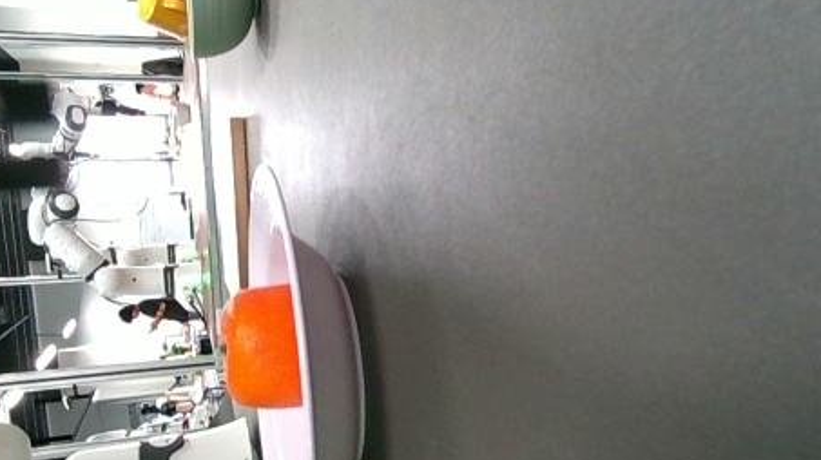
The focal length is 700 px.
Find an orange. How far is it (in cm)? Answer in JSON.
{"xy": [265, 348], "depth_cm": 33.0}
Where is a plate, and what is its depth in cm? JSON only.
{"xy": [319, 337], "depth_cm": 29.0}
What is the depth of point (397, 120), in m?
0.250
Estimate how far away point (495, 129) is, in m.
0.176
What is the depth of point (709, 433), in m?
0.111
